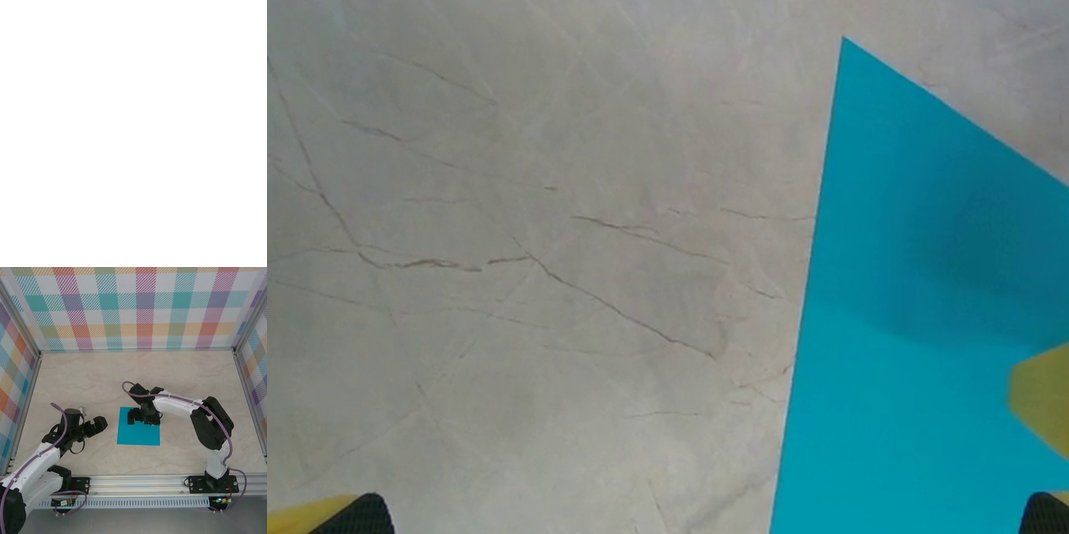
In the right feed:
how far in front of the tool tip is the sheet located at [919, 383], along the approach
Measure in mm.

About 128 millimeters

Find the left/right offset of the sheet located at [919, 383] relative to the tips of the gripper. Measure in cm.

Right by 8.2 centimeters

